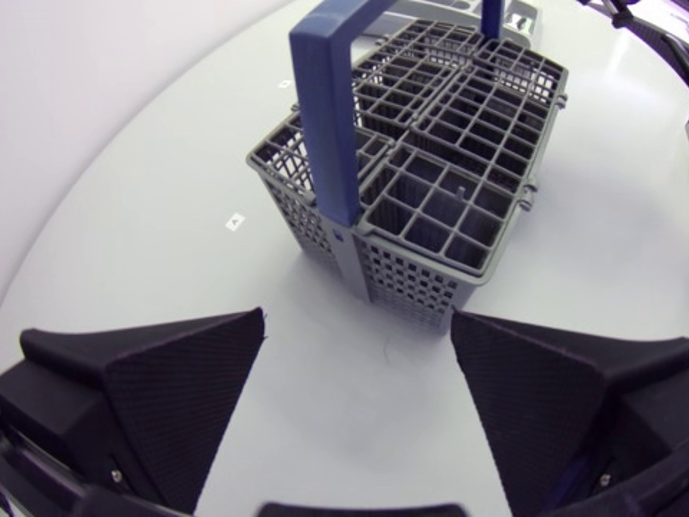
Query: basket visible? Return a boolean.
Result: true
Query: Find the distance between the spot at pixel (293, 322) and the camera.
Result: 25.6 cm from the camera.
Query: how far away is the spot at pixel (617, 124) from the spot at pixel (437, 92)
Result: Approximately 34.4 cm.
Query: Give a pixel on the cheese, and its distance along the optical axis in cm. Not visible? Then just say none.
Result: none
